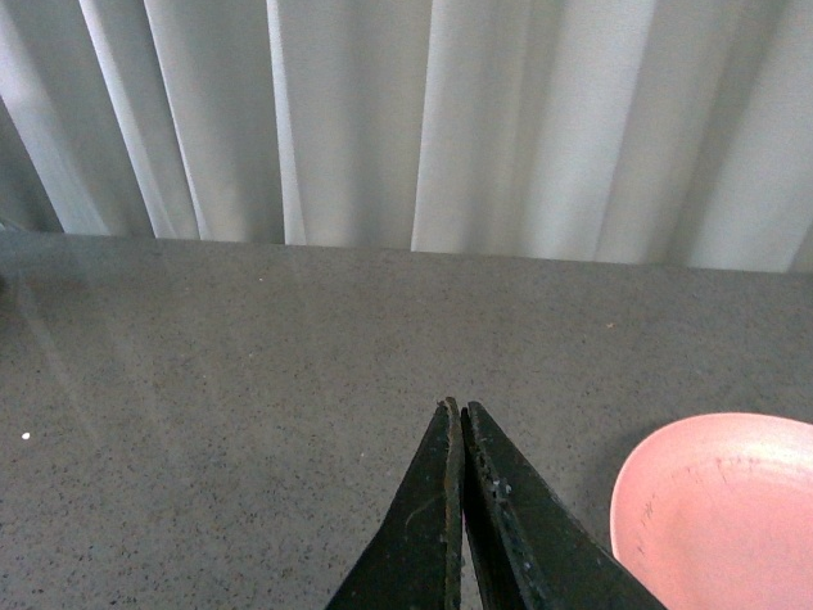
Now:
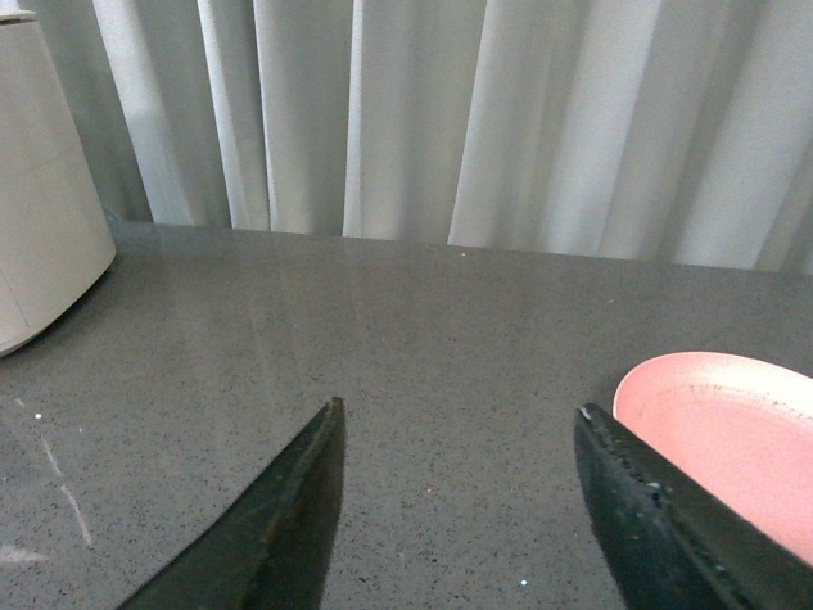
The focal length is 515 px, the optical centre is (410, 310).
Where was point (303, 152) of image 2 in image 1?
[225, 144]
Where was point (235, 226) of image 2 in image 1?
[157, 234]
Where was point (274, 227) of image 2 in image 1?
[203, 235]
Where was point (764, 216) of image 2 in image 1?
[803, 207]
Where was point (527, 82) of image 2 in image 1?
[496, 45]
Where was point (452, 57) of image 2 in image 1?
[400, 15]
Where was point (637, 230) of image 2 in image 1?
[642, 228]
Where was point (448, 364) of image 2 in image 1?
[394, 430]
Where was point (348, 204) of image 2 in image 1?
[287, 207]
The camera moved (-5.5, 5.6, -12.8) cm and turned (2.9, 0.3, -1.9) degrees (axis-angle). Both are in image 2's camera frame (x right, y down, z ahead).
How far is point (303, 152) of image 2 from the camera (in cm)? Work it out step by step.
Match in image 1: (225, 144)
Lens distortion: small
Without the rotation = (225, 144) rotated by (-2.9, -0.3, 1.9) degrees = (230, 166)
Shift in x = 230 − 303 = -73 px
Pixels from centre = 230 − 410 = -180 px
Depth = (focal length × move right − pixels from centre × move ahead) / shift = (515 × (-5.5) − (-180) × (-12.8)) / (-73) = (-2832.5 − 2304) / (-73) = -5136.5 / (-73) = 70.4 cm
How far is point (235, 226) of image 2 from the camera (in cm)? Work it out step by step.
Match in image 1: (157, 234)
Lens distortion: small
Without the rotation = (157, 234) rotated by (-2.9, -0.3, 1.9) degrees = (158, 252)
Shift in x = 158 − 235 = -77 px
Pixels from centre = 158 − 410 = -252 px
Depth = (focal length × move right − pixels from centre × move ahead) / shift = (515 × (-5.5) − (-252) × (-12.8)) / (-77) = (-2832.5 − 3225.6) / (-77) = -6058.1 / (-77) = 78.7 cm
